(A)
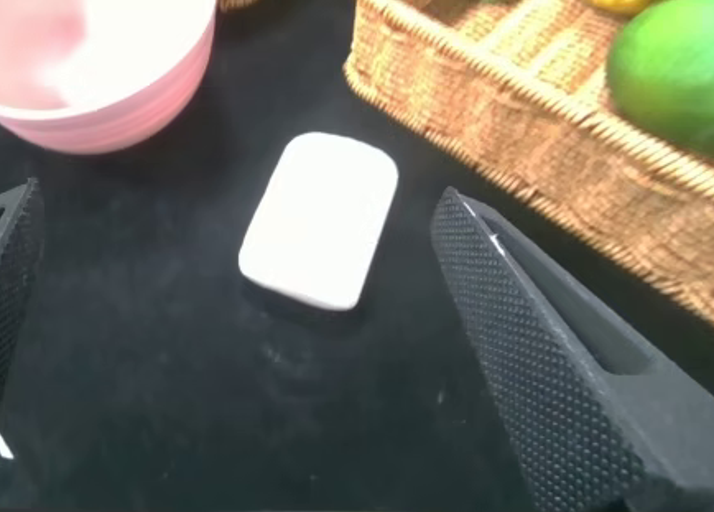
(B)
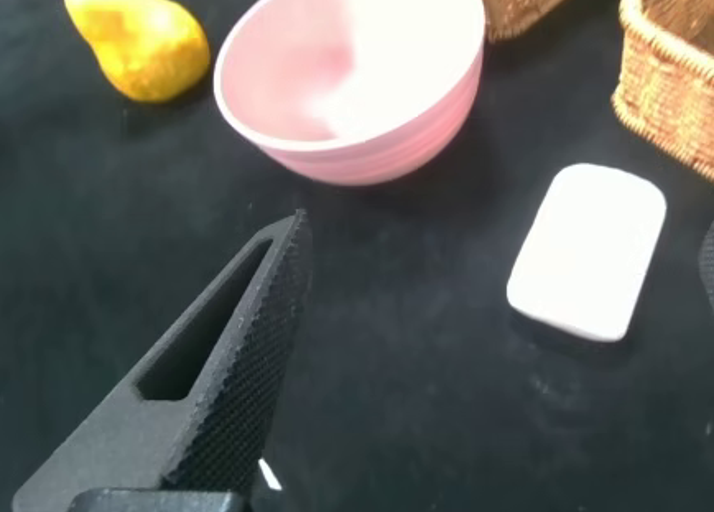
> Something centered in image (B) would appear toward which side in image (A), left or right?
Left
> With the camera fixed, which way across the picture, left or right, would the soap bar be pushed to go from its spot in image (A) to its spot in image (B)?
Right
